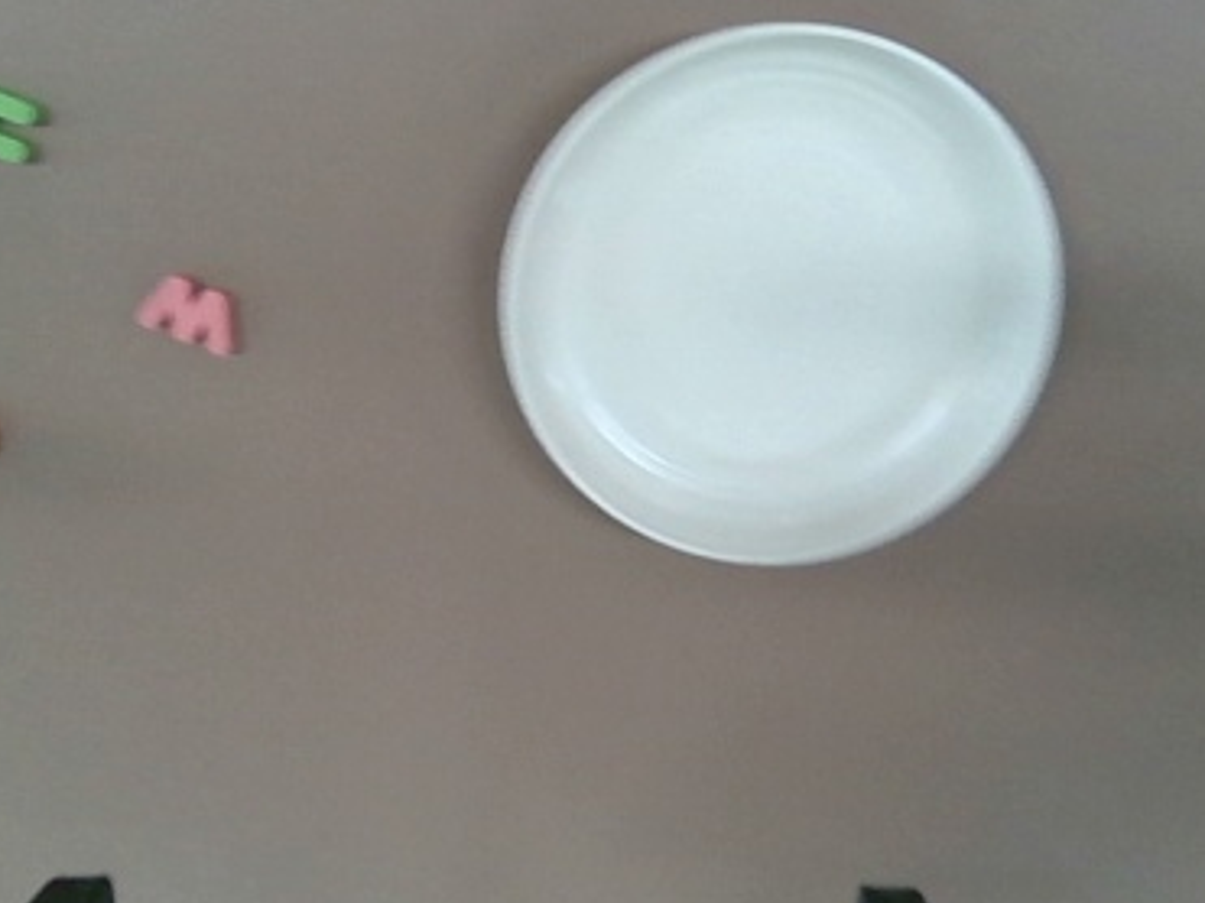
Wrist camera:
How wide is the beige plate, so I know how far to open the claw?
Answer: About 20.2 cm
